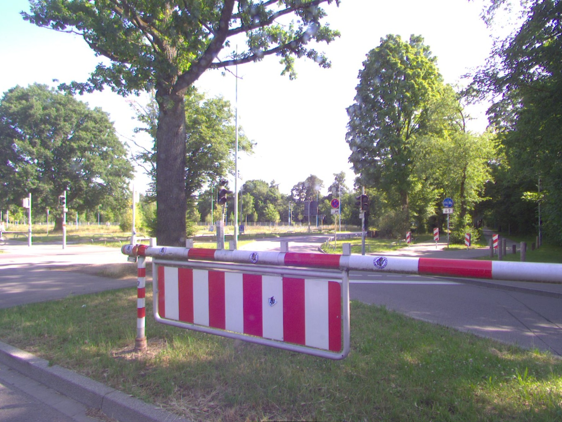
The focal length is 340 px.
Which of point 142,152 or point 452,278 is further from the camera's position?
point 142,152

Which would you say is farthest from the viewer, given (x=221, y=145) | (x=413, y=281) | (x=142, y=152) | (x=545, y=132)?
(x=142, y=152)

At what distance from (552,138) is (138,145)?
30568mm

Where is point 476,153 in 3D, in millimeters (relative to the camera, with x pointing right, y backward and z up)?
(12107, -21067, 3426)

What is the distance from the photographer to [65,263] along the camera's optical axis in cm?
1244

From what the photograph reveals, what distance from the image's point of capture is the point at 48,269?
10729 millimetres

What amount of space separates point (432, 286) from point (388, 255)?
9630 mm

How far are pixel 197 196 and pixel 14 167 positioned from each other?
27.6 metres

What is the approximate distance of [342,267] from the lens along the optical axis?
13.9 m

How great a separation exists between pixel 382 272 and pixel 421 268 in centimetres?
176

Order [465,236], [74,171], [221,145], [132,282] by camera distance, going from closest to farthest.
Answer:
[132,282] < [465,236] < [221,145] < [74,171]

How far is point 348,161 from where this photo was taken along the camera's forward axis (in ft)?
126

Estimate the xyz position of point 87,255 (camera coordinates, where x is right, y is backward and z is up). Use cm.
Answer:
(-932, -1682, -204)

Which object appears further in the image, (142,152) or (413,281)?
(142,152)

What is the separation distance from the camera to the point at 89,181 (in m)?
47.3

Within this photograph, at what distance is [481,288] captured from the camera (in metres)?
9.32

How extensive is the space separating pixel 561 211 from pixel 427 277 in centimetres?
675

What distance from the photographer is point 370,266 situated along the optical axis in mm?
14567

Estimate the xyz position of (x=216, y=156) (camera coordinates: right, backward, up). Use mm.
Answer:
(-5215, -28425, 4280)

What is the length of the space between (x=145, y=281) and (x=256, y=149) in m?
25.2

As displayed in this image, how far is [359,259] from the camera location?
670 inches

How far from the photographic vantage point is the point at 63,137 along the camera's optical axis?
46316mm
